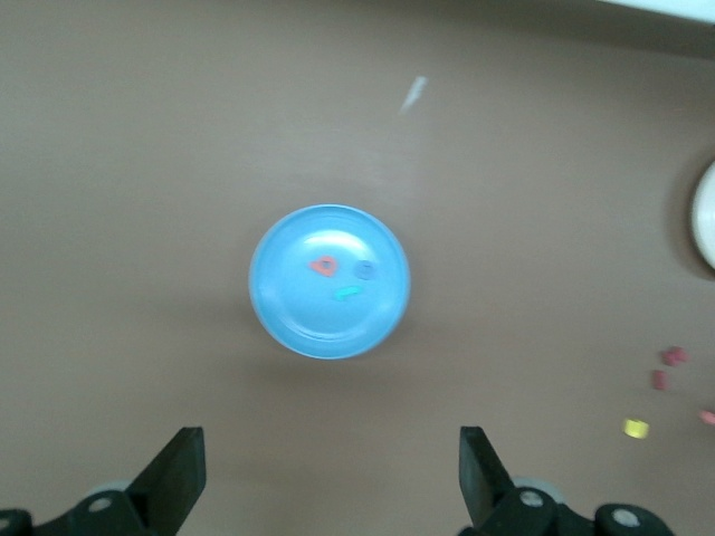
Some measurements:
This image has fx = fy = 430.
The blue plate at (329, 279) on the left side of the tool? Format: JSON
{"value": true}

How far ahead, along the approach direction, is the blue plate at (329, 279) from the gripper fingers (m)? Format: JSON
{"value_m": 0.403}

